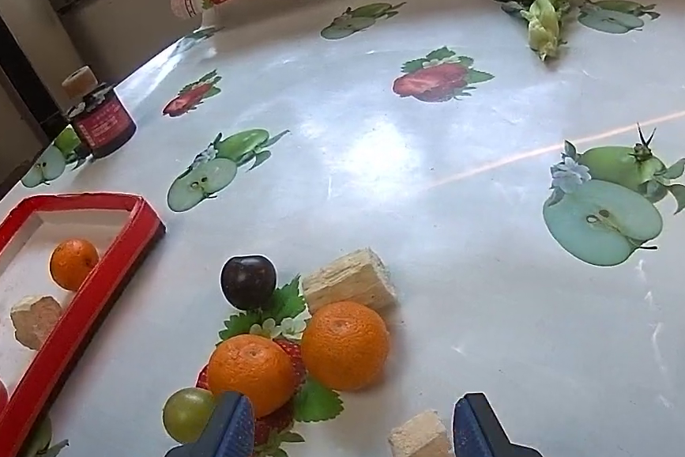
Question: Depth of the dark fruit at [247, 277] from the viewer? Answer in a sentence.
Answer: In camera coordinates, the dark fruit at [247, 277] has a depth of 22.9 cm.

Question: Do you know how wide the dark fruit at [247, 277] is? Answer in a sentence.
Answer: The real width of the dark fruit at [247, 277] is roughly 2.8 cm.

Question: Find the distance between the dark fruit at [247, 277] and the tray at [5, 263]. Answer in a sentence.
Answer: From the dark fruit at [247, 277] to the tray at [5, 263] it is 30.7 cm.

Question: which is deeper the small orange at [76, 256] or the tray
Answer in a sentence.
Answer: Looking at the small orange at [76, 256] and the tray, the one further back is the tray.

